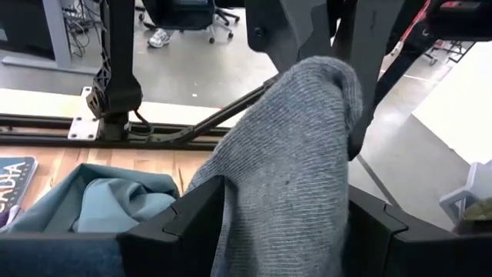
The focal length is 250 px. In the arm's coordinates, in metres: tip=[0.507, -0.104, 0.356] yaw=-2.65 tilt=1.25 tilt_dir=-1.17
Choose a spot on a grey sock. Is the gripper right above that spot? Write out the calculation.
Grey sock: at (279, 155)
Spot straight below the gripper: (270, 184)
Offset right in the picture: about -0.007 m (measured in the arm's xy plane; from this camera angle, the point appears right of the landing spot)
Offset up in the picture: about -0.013 m (measured in the arm's xy plane; from this camera angle, the point appears above the landing spot)
Picture right, in the arm's axes = (cos(yaw), sin(yaw)) = (cos(-2.65), sin(-2.65)) = (-0.882, -0.472)
Picture up, in the arm's axes = (-sin(yaw), cos(yaw)) = (0.472, -0.882)
Move = offset right * picture right + offset up * picture up = -0.007 * (-0.882, -0.472) + (-0.013) * (0.472, -0.882) = (0.000, 0.015) m
Goal = tip + move = (0.507, -0.104) + (0.000, 0.015) = (0.507, -0.089) m
Distance to move = sqrt(0.000^2 + 0.015^2) = 0.015 m
Lined up (within 0.02 m)? 0.015 < 0.02, so yes
